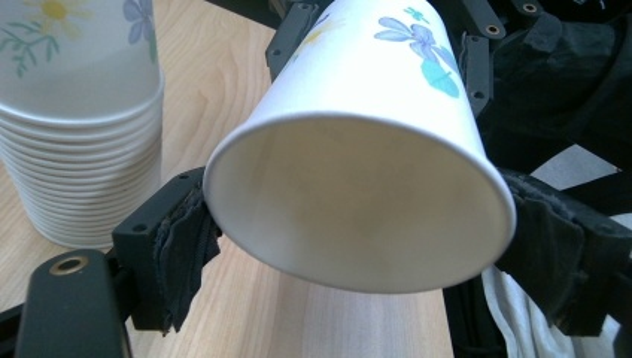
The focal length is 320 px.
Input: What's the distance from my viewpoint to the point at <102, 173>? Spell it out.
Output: Fifteen centimetres.
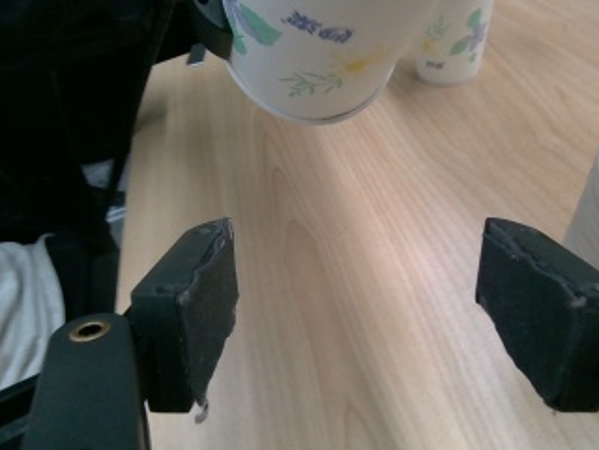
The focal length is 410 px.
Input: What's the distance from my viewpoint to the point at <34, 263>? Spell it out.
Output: Thirty-two centimetres.
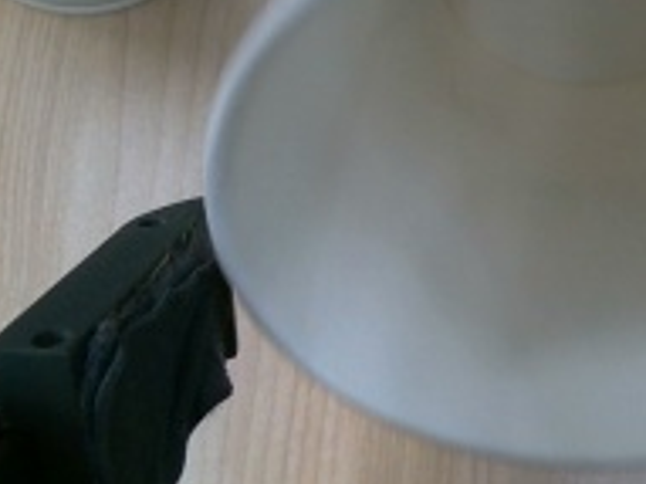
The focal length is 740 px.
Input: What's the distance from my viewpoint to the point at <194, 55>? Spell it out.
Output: Twenty-one centimetres.
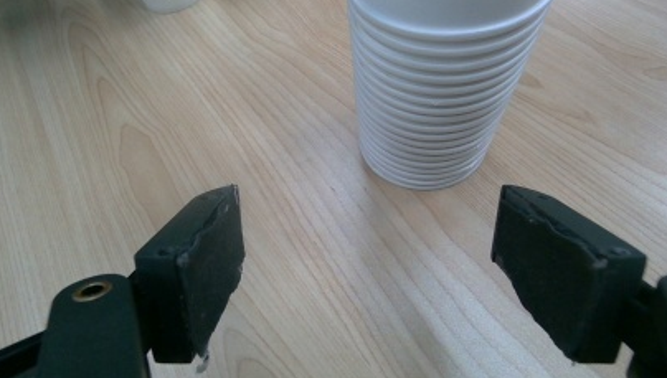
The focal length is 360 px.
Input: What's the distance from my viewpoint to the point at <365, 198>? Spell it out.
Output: Nineteen centimetres.
